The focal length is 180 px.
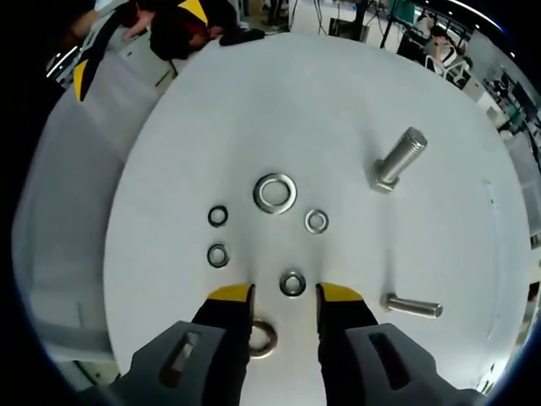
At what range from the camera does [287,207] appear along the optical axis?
0.145 meters

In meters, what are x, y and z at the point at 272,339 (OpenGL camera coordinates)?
(-0.004, -0.102, -0.111)

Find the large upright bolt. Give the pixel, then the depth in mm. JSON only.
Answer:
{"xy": [397, 161], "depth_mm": 114}

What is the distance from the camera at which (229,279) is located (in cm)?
12.8

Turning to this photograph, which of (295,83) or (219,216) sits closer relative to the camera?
(219,216)

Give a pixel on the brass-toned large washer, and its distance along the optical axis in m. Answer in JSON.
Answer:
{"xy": [263, 339], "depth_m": 0.111}

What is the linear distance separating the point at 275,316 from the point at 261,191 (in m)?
0.102

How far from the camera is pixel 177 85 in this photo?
0.228 m

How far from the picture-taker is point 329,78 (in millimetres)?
213

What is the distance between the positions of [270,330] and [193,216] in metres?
0.114

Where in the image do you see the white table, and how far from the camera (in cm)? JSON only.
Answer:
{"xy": [279, 101], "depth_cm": 19.0}

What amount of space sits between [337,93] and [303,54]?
14.8cm

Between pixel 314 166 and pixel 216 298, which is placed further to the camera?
pixel 314 166

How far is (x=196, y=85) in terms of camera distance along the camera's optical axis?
21.8 cm

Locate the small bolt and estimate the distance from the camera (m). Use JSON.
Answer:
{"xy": [413, 307], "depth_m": 0.084}

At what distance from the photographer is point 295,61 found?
0.234m

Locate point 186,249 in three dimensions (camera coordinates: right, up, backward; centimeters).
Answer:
(-7.7, -3.6, -13.6)

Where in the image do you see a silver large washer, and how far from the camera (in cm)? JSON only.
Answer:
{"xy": [275, 193], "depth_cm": 15.0}

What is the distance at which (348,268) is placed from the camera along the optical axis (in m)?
0.128

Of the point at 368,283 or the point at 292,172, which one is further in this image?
the point at 292,172

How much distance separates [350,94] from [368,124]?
63 mm

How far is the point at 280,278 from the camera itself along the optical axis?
12.8 cm

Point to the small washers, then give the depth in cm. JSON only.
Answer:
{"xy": [293, 283], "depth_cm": 12.6}
